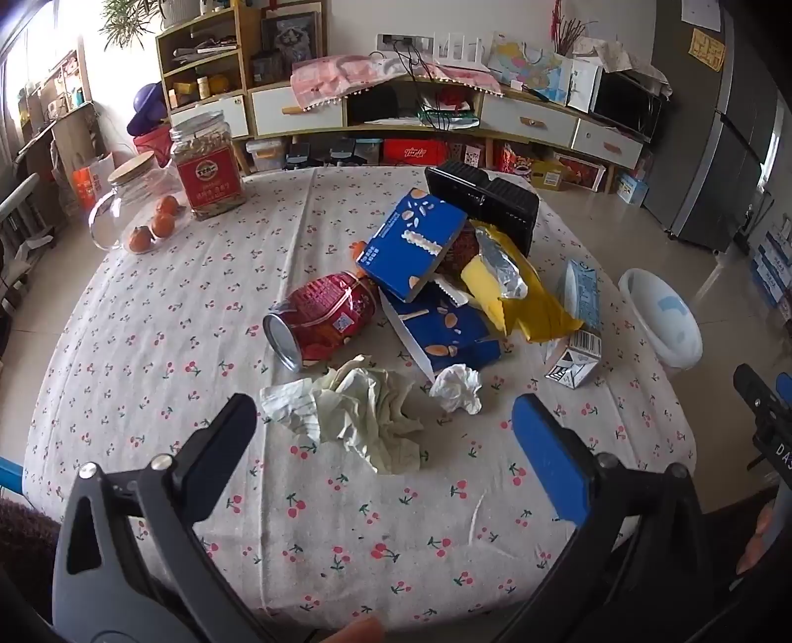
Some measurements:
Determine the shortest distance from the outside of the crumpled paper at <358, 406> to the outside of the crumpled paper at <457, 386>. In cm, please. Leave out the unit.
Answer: 1.3
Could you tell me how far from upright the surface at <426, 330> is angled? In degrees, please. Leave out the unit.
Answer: 83
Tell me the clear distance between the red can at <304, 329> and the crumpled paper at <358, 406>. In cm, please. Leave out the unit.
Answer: 2.4
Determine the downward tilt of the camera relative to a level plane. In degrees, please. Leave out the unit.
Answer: 52
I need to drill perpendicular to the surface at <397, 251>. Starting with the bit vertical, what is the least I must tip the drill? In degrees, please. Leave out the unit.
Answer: 33
